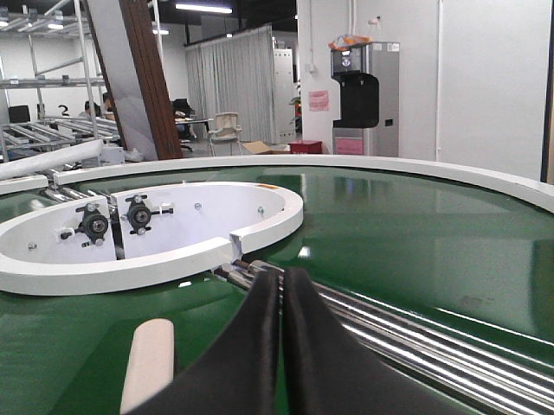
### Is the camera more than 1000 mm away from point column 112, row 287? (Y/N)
N

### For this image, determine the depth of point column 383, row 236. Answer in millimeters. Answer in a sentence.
Point column 383, row 236 is at a depth of 803 mm.

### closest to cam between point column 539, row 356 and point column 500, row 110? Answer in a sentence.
Comparing point column 539, row 356 with point column 500, row 110, the nearer to the camera is point column 539, row 356.

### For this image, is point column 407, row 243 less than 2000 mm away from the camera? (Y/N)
Y

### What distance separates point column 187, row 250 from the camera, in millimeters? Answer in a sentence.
The distance between the lens and point column 187, row 250 is 671 mm.

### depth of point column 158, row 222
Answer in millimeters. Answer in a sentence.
The z-distance from the camera to point column 158, row 222 is 1169 mm.

